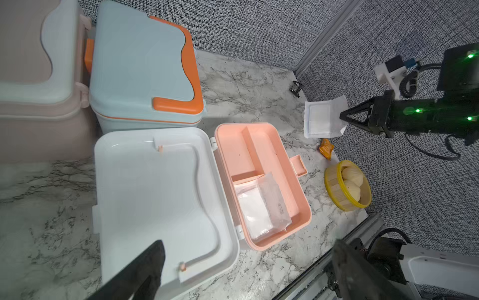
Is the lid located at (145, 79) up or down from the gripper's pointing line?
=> Shift up.
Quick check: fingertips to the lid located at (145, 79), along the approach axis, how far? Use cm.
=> Around 20.9 centimeters to go.
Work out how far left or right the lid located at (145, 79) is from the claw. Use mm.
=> 149 millimeters to the left or so.
